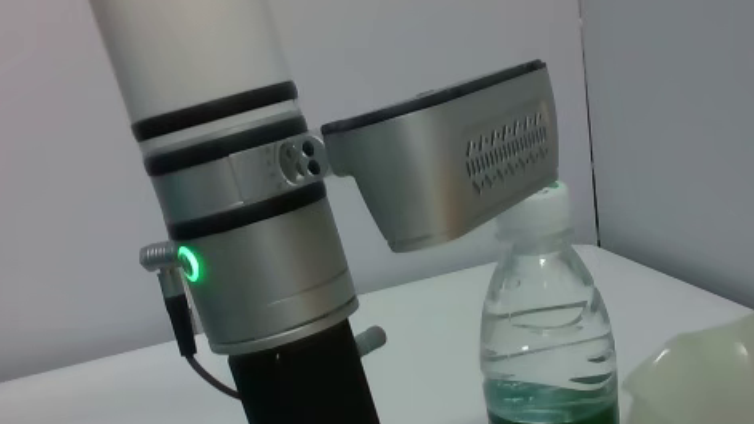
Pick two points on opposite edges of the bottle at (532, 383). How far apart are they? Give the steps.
Actual span ≈ 5.8 cm
Edges: (484, 389), (616, 375)
Span in pixels = √((616 − 484)² + (389 − 375)²) = 133 px
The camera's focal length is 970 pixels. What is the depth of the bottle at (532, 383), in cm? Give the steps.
Distance from the camera = focal length × actual span ÷ span in pixels = 970 × 5.8 ÷ 133 = 42.3 cm
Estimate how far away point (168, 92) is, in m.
0.31
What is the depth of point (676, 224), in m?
0.83
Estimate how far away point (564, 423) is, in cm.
41.7
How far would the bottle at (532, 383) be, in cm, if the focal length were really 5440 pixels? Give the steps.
Distance from the camera = focal length × actual span ÷ span in pixels = 5440 × 5.8 ÷ 133 = 237.2 cm
